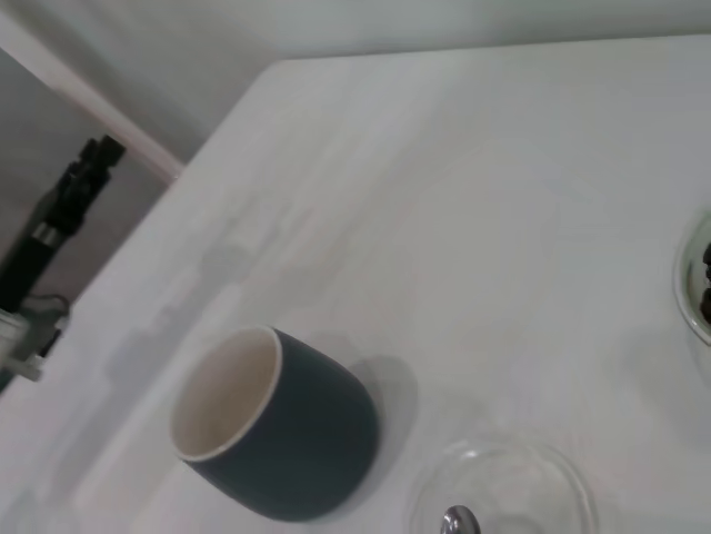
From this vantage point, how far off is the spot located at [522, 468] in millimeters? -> 306 mm
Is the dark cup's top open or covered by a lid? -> Its top is open, with no lid on it.
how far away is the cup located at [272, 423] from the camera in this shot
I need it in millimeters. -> 315 mm
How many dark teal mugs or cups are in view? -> There is one dark teal cup.
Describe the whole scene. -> A white surface holds a dark teal cup with a pale inside, and a clear glass dish with a shiny metal tip over it near the bottom edge. At the right edge, part of another clear dish holds something dark. A black device is partly in view on the left.
